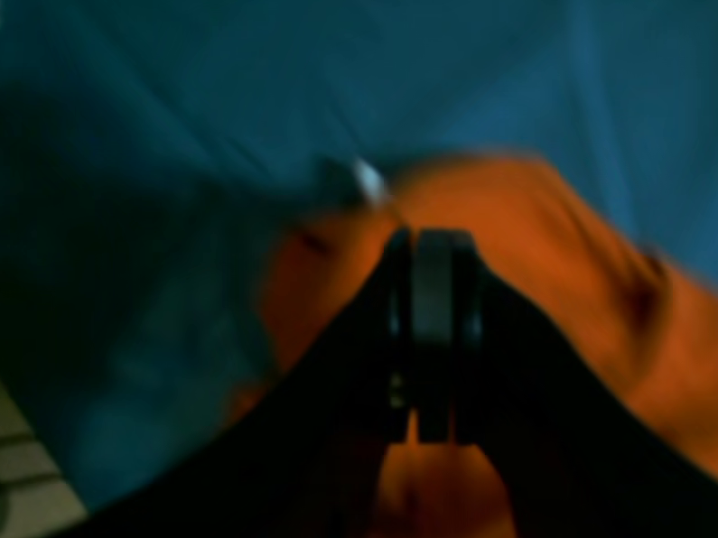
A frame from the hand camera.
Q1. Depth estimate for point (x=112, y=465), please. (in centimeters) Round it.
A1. about 25 centimeters

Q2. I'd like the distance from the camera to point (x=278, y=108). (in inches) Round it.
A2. about 10 inches

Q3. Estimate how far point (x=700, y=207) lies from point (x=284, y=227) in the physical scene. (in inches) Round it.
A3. about 7 inches

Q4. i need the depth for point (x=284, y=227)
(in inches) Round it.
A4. about 9 inches

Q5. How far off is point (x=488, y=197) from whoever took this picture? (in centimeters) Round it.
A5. about 20 centimeters

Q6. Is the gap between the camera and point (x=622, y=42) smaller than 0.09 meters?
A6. nope

